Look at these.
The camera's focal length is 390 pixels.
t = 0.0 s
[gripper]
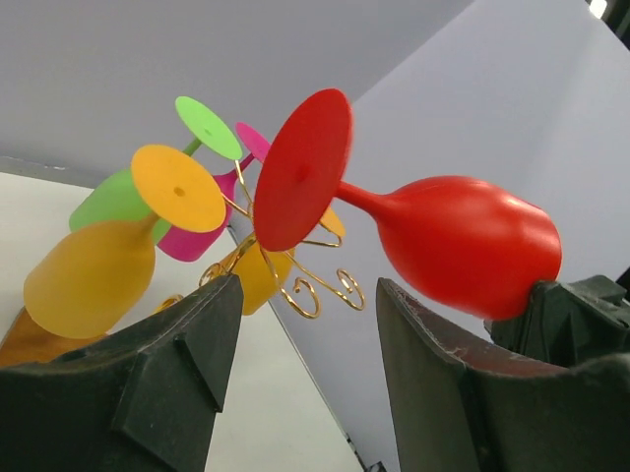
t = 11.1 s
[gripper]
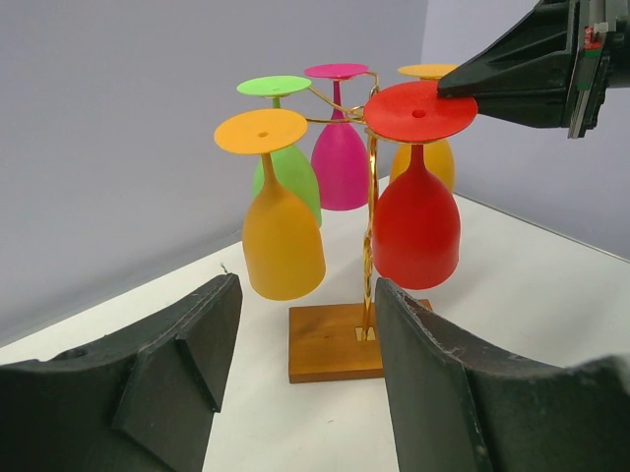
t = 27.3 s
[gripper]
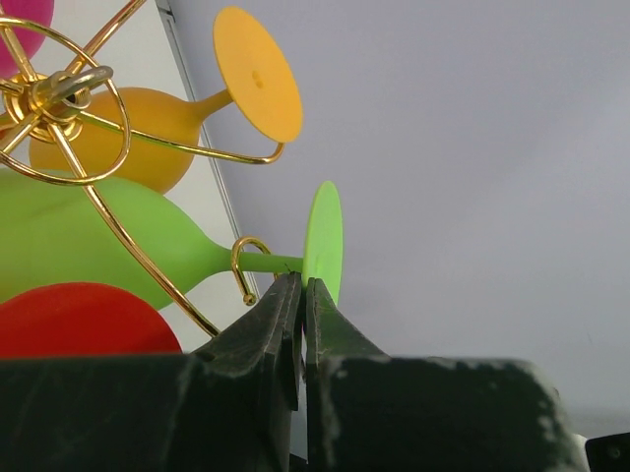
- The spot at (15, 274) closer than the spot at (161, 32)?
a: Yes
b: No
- a: Yes
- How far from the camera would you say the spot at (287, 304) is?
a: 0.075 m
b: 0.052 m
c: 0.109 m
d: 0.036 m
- c: 0.109 m
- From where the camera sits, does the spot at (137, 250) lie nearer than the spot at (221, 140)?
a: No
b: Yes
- b: Yes
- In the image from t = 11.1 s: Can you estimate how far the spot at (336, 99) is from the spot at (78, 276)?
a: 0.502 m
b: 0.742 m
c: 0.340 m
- a: 0.502 m
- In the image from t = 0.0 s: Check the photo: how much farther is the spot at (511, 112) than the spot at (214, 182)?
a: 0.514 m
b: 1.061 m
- a: 0.514 m
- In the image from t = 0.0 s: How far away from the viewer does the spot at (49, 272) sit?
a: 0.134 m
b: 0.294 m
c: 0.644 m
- b: 0.294 m
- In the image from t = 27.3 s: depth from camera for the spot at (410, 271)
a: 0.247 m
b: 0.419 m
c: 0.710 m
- c: 0.710 m
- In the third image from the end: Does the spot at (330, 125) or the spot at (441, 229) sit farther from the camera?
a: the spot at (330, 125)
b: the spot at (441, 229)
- b: the spot at (441, 229)
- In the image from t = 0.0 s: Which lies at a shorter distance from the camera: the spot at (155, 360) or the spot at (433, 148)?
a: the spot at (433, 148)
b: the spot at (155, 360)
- b: the spot at (155, 360)
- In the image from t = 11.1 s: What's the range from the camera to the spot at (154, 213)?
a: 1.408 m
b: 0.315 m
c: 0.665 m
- c: 0.665 m
